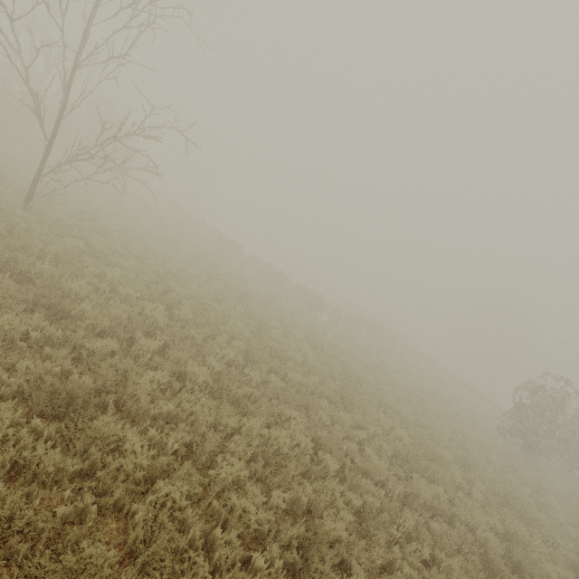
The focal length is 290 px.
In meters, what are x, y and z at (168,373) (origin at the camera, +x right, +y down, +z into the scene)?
(-2.74, 1.90, 6.56)

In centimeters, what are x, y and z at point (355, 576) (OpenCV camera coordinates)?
(101, 438, 441)

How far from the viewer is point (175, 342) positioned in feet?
26.2

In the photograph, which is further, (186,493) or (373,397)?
(373,397)

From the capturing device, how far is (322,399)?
30.2 feet

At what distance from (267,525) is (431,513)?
193 inches

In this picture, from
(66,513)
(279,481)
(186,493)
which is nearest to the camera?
(66,513)

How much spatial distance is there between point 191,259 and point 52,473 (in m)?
14.3

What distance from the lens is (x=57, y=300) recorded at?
6062mm

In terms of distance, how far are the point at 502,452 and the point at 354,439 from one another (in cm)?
1384

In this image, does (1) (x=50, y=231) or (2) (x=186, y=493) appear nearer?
(2) (x=186, y=493)

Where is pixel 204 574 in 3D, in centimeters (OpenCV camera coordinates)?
(-97, 327, 333)

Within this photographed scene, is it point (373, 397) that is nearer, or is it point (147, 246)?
point (373, 397)

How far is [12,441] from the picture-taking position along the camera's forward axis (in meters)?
3.46

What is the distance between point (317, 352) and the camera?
48.0ft

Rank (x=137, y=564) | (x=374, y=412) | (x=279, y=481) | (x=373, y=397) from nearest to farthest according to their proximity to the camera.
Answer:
(x=137, y=564)
(x=279, y=481)
(x=374, y=412)
(x=373, y=397)

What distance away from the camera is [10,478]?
3.50 metres

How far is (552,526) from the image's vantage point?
10836 millimetres

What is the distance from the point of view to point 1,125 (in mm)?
20328

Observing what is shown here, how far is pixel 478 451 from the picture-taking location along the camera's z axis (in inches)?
550
